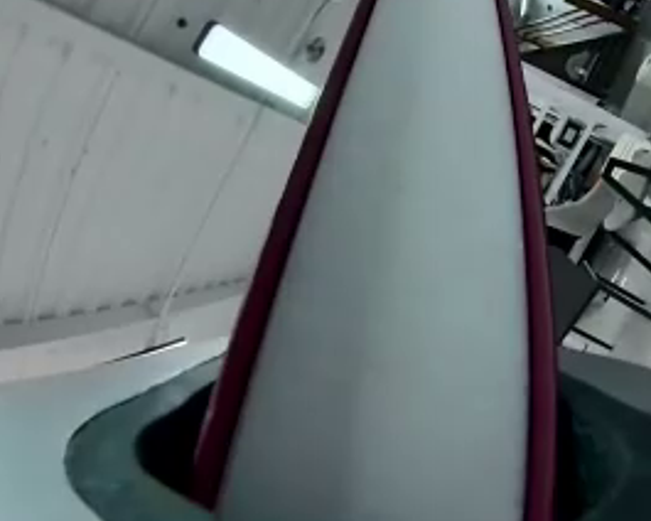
the spot at (600, 330) depth estimate: 1.98 m
camera range to the spot at (187, 192): 2.86 m
closer to camera (the spot at (244, 129) vs the spot at (644, 237)): the spot at (644, 237)
closer: the spot at (82, 146) or the spot at (158, 323): the spot at (82, 146)
camera-to-spot at (126, 222) distance: 2.56 m
